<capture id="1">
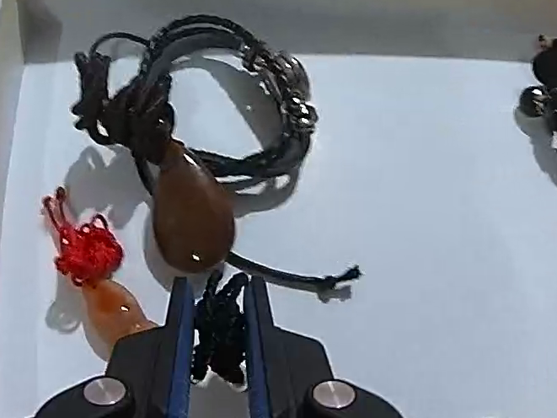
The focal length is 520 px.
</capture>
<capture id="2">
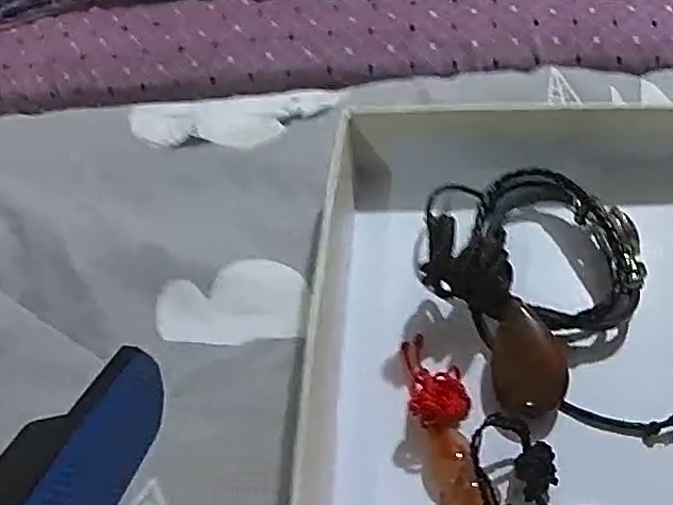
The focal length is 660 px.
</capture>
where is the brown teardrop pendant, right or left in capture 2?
right
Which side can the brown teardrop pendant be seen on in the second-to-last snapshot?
left
